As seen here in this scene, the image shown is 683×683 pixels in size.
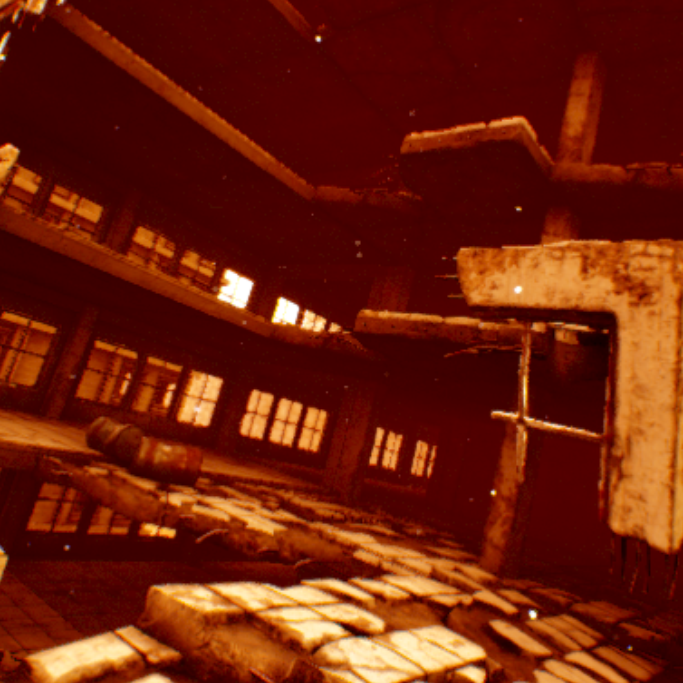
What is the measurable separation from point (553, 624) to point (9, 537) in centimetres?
1128

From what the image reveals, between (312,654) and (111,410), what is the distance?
1195 cm

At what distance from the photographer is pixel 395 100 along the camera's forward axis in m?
12.7

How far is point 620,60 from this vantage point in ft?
32.0

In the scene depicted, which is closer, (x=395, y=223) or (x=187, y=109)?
(x=187, y=109)

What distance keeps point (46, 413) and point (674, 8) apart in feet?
46.4

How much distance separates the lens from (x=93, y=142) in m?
11.9

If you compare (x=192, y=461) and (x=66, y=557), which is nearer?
(x=192, y=461)

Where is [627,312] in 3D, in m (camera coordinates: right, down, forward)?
(1.70, -0.18, 3.39)

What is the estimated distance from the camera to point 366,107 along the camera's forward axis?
1330 cm

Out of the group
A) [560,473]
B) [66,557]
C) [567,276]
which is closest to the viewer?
[567,276]

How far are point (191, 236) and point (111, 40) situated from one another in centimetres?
724

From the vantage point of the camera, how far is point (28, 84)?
1004cm

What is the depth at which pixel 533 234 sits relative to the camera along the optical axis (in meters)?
10.7

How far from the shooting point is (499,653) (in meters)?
5.02

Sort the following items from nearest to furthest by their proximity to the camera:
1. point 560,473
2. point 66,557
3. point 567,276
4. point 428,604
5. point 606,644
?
point 567,276, point 428,604, point 606,644, point 66,557, point 560,473

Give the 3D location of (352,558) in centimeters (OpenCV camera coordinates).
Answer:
(15, 260, 728)

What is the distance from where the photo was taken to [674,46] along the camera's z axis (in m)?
9.11

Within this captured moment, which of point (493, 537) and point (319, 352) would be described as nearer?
point (493, 537)

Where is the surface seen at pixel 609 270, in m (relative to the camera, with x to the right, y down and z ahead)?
(1.64, -0.44, 3.48)

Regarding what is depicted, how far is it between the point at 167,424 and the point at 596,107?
12.5 m

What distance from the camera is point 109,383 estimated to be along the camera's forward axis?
1236 inches

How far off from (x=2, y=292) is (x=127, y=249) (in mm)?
2966
